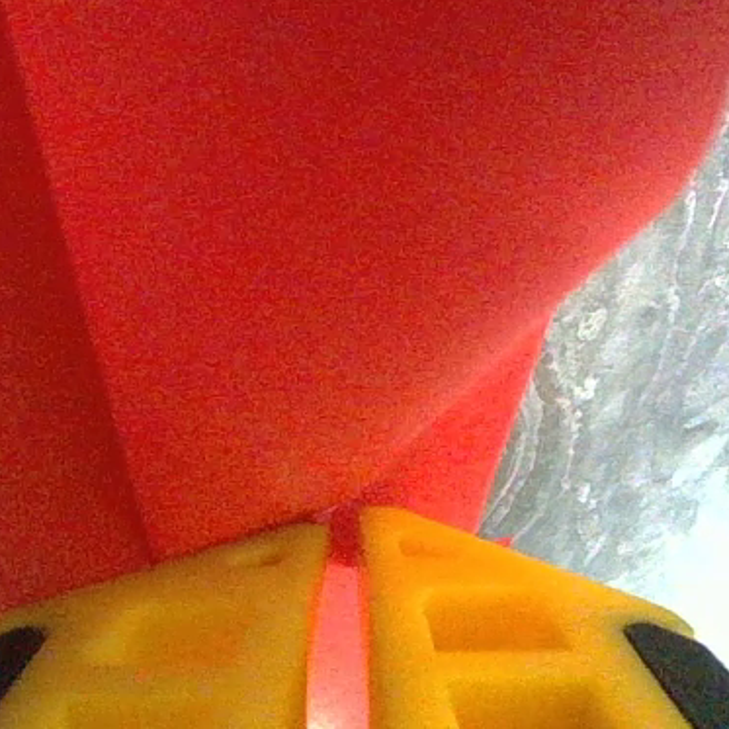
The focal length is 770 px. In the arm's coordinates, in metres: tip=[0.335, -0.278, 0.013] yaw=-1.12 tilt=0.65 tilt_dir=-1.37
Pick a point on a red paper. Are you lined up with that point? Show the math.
Red paper: at (366, 85)
Where the gripper would land if it went straight down: (327, 549)
Gap right in the picture ~ 0.004 m
Gap up in the picture ~ 0.058 m
Picture right, in the arm's axes = (cos(yaw), sin(yaw)) = (cos(-1.12), sin(-1.12)) = (0.436, -0.900)
Picture up, in the arm's axes = (-sin(yaw), cos(yaw)) = (0.900, 0.436)
Move = gap right * picture right + gap up * picture up = 0.004 * (0.436, -0.900) + 0.058 * (0.900, 0.436) = (0.054, 0.022) m
Goal = tip + move = (0.335, -0.278) + (0.054, 0.022) = (0.389, -0.256) m
Distance to move = sqrt(0.054**2 + 0.022**2) = 0.058 m
Lined up (within 0.02 m)? 0.058 >= 0.02, so no
